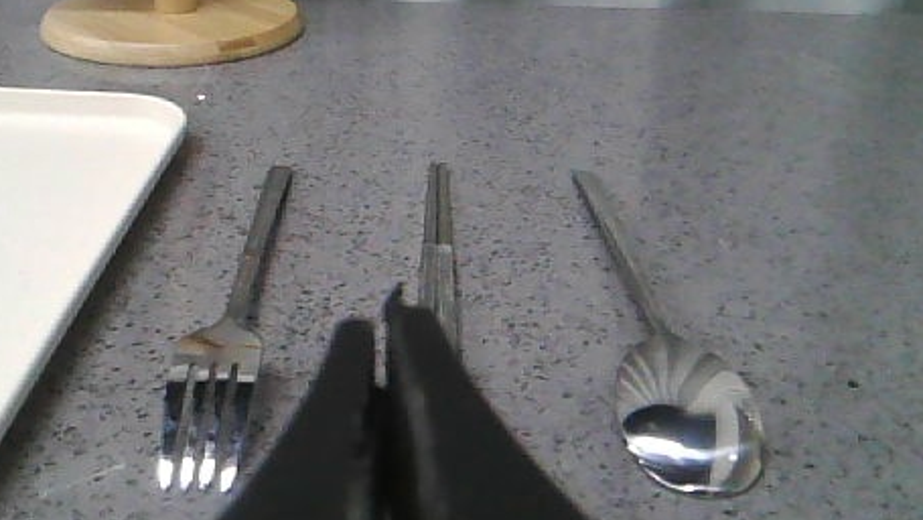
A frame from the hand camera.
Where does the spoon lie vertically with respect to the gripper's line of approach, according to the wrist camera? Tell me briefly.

Go 9.5cm down.

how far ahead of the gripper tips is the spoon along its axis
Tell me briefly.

Around 12.3cm to go.

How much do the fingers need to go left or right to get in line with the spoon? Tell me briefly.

Best guess: 8.0cm to the right.

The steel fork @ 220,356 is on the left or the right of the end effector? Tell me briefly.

Left!

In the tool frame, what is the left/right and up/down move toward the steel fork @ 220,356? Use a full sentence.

It's 4.3cm to the left and 8.2cm down in the gripper's frame.

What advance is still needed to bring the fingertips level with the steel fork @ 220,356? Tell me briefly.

Approx. 12.8cm.

